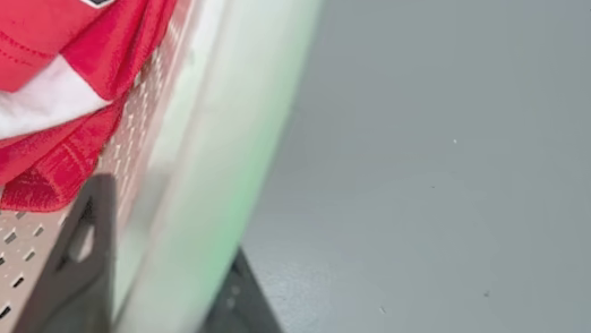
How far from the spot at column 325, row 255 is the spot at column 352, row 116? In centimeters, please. Approximately 10.6 cm
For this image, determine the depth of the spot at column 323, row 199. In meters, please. Approximately 0.435 m
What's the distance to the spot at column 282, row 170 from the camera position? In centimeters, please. Approximately 42.0 cm
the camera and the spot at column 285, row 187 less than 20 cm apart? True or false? False
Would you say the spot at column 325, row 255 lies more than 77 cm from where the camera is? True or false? False
